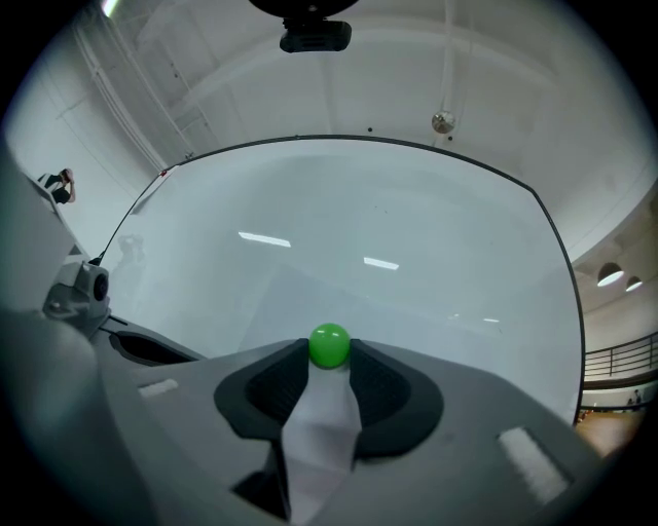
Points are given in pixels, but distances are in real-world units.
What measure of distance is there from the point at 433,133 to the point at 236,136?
9.657 feet

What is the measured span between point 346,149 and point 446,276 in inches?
9.65

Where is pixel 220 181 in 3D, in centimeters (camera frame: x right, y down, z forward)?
(-19.4, -14.2, 22.7)

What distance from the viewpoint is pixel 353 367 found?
0.316 feet

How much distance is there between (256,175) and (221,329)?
0.22 metres

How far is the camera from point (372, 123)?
5.216 ft

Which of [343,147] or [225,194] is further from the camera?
[343,147]

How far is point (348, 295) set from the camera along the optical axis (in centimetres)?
12.0

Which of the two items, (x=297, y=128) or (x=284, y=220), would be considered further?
(x=297, y=128)

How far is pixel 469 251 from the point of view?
0.13 meters

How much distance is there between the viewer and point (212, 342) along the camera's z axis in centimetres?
10.7

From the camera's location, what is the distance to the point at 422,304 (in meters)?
0.11

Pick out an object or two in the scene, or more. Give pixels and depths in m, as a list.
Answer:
- sheet [411,314]: 0.108 m
- magnet [329,346]: 0.106 m

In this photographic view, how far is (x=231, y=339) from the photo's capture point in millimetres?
108

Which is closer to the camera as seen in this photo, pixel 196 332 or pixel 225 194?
pixel 196 332

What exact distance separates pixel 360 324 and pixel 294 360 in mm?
52

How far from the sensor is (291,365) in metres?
0.08

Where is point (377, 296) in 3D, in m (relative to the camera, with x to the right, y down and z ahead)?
(0.038, 0.028, 0.117)
